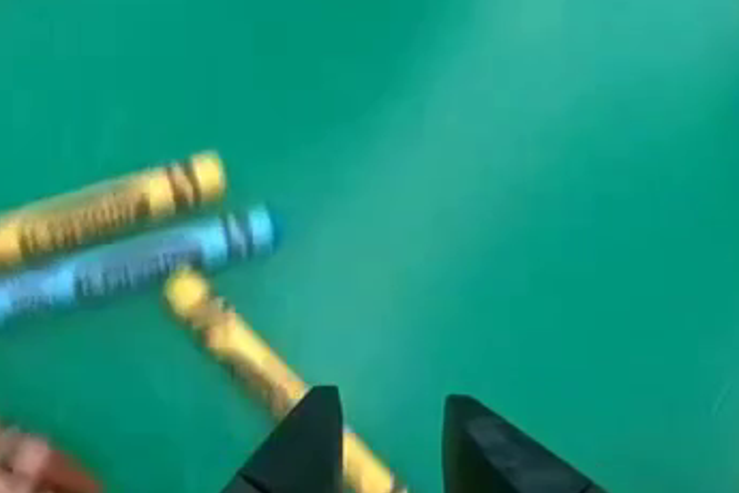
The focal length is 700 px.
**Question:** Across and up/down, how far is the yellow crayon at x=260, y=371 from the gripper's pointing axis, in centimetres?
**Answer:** Go 2.8 cm left and 2.2 cm down.

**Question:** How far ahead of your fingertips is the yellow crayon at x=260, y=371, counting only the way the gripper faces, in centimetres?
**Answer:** I'd say 6.5 cm.

